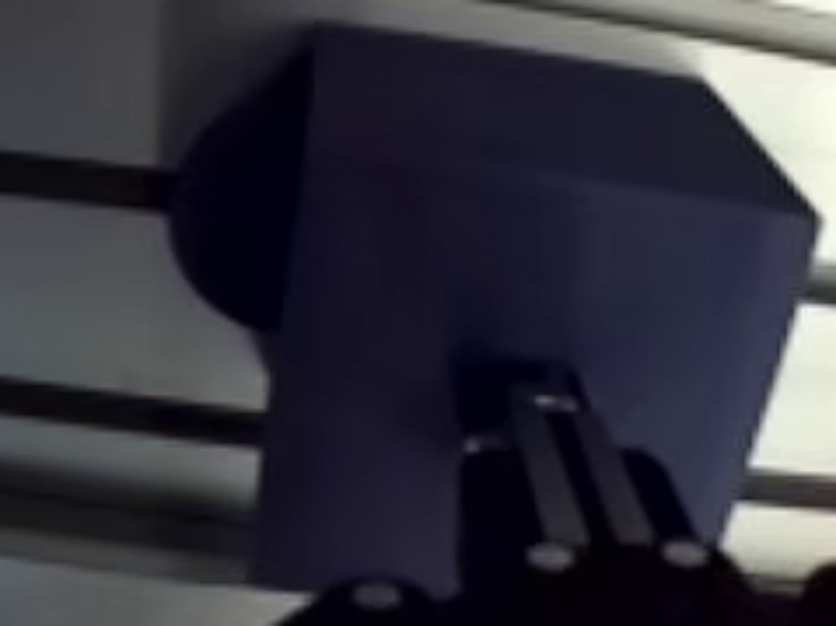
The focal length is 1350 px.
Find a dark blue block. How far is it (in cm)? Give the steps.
Location: (550, 218)
Edges: (285, 305), (784, 335)
Size in pixels = √((784 - 285)² + (335 - 305)²) = 500 px
Actual size ≈ 7.2 cm
Depth = focal length × actual size / size in pixels = 1350 × 7.2 / 500 = 19.4 cm
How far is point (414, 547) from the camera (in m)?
0.203
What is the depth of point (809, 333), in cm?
26.5
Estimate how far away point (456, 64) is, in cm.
22.4
